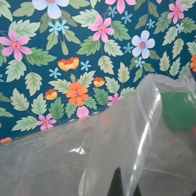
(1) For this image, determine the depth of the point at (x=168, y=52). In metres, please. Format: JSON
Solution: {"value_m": 0.506}
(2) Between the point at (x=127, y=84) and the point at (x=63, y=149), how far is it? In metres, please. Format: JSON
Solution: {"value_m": 0.278}
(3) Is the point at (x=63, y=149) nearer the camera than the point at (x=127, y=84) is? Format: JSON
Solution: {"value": true}
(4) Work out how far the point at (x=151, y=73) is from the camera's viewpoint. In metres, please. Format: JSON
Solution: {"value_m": 0.531}
